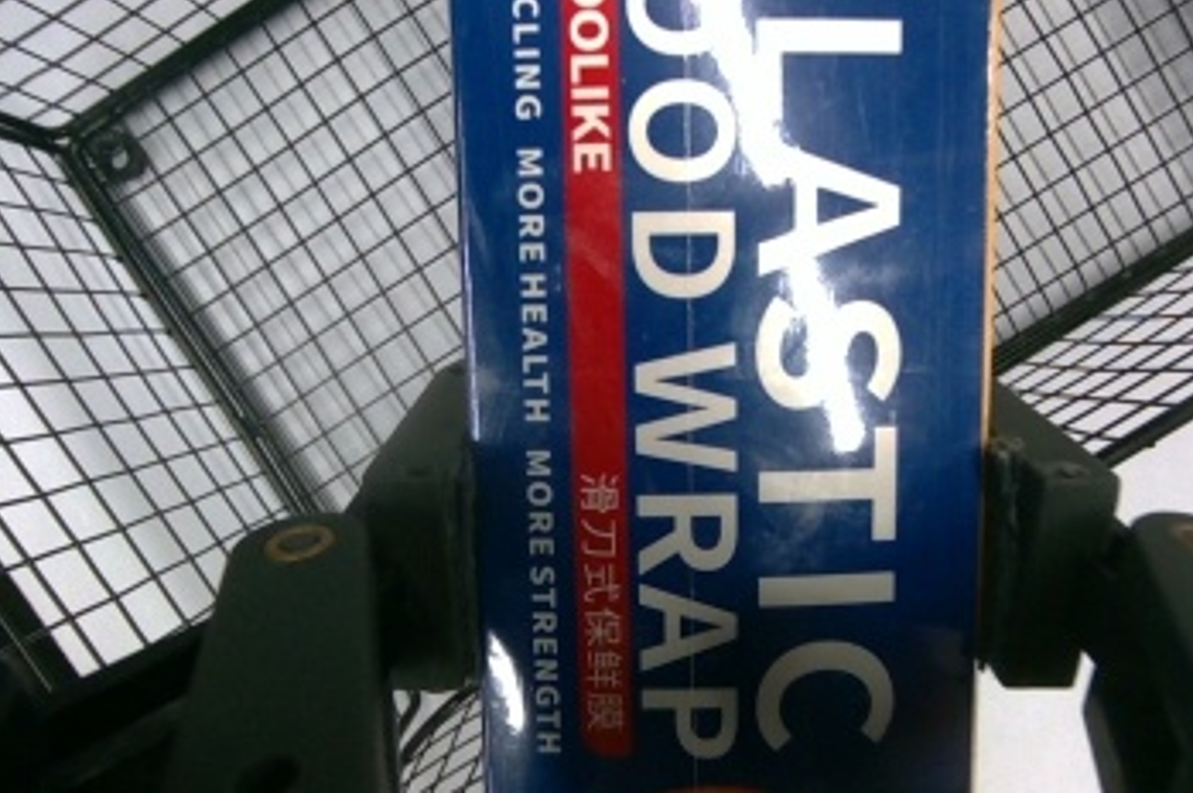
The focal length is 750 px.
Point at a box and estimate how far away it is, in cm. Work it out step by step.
Pixel: (722, 124)
Opposite edges: (473, 381), (982, 381)
Apparent size = 982 - 473 = 509 px
Physical size ≈ 5.3 cm
Depth = focal length * physical size / apparent size = 750 * 5.3 / 509 = 7.8 cm
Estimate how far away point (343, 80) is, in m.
0.222
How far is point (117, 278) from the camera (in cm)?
22.5
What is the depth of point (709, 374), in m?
0.076
